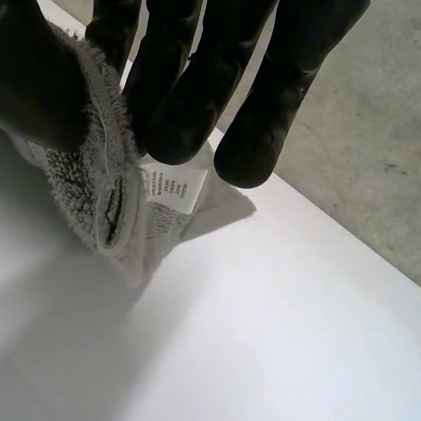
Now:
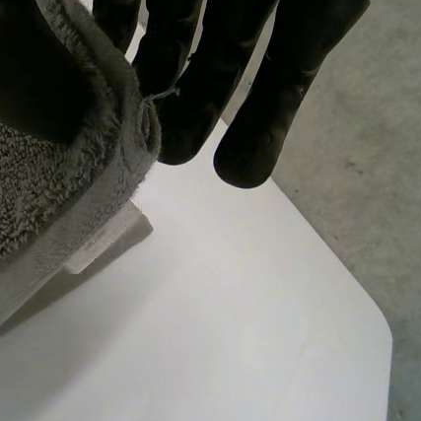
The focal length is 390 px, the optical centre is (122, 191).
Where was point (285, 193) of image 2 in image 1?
[324, 211]
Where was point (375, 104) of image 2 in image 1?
[403, 99]
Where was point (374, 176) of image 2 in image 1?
[419, 175]
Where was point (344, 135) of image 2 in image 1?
[376, 137]
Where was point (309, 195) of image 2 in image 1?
[350, 208]
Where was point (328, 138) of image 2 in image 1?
[360, 143]
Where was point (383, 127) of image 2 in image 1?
[417, 121]
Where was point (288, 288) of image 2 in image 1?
[367, 313]
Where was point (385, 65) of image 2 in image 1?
[406, 58]
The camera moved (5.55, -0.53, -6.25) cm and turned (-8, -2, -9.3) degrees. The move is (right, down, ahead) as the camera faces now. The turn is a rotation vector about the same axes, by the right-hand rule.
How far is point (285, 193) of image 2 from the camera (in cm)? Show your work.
Same point in image 1: (324, 211)
Lens distortion: small
Corrected for the turn = (324, 211) rotated by (8, 2, 9.3) degrees = (339, 191)
Shift in x = 339 - 285 = 54 px
Pixels from centre = 339 - 122 = 217 px
Depth = (focal length * move right - pixels from centre * move ahead) / shift = (390 * 5.55 - 217 * (-6.25)) / 54 = (2164.5 - (-1356.25)) / 54 = 3520.75 / 54 = 65.2 cm
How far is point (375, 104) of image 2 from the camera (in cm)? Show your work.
Same point in image 1: (403, 99)
Lens distortion: small
Corrected for the turn = (403, 99) rotated by (8, 2, 9.3) degrees = (452, 88)
Shift in x = 452 - 375 = 77 px
Pixels from centre = 452 - 122 = 330 px
Depth = (focal length * move right - pixels from centre * move ahead) / shift = (390 * 5.55 - 330 * (-6.25)) / 77 = (2164.5 - (-2062.5)) / 77 = 4227 / 77 = 54.9 cm
